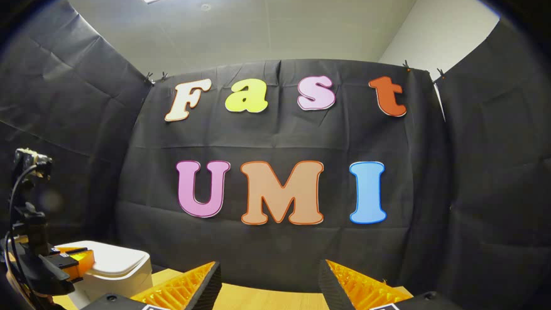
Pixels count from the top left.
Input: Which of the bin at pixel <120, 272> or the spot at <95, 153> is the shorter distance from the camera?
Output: bin at pixel <120, 272>
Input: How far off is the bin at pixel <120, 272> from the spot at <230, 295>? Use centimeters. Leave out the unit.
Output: 56.1
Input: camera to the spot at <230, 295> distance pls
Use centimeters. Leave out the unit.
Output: 61.6
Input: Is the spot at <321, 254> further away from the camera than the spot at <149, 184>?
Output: no
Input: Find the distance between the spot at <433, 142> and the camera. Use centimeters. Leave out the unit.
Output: 83.2
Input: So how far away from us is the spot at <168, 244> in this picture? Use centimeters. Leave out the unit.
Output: 85.1
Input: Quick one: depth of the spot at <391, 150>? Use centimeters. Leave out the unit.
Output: 86.2
